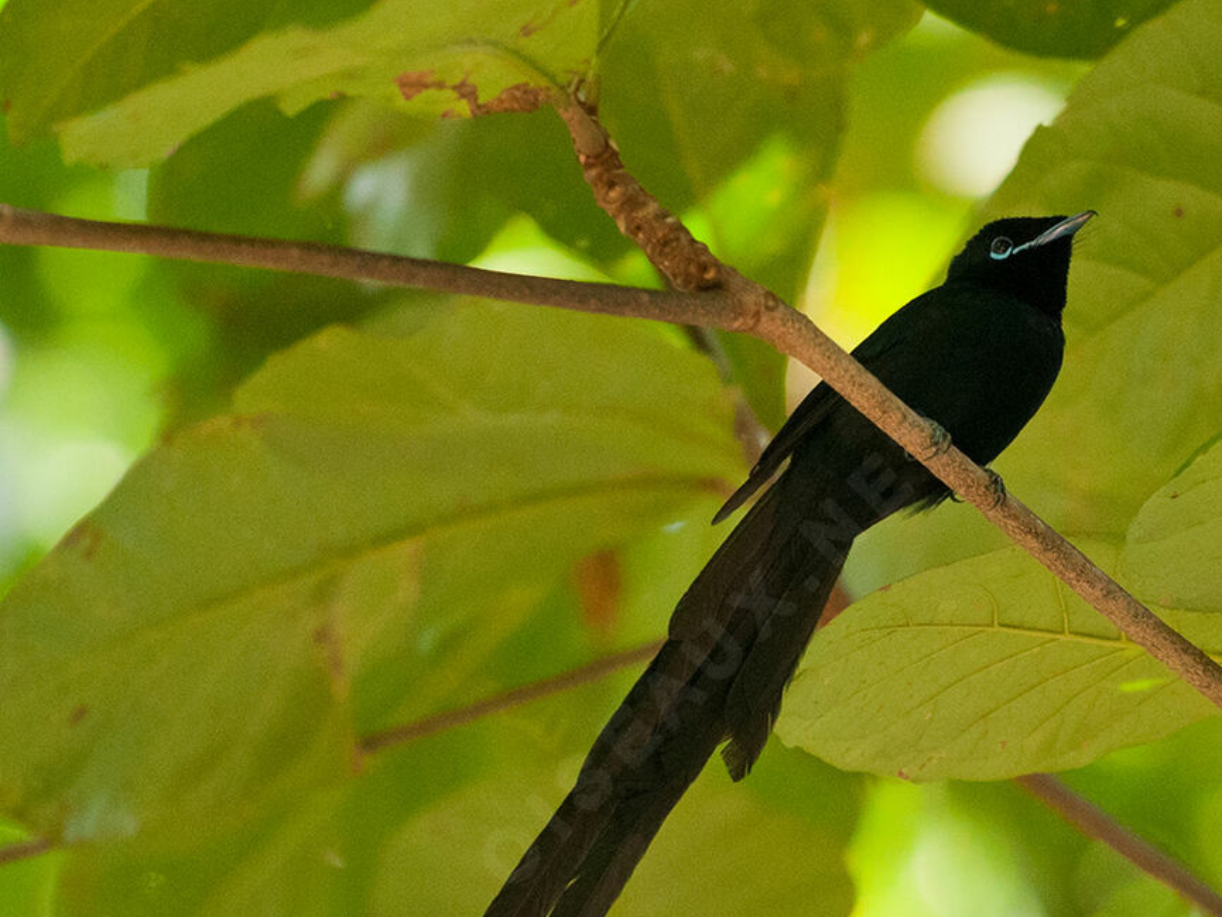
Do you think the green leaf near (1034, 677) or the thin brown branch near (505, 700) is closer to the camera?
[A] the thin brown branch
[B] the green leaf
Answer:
B
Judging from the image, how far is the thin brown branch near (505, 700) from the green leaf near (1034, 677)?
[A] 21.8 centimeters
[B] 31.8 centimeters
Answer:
A
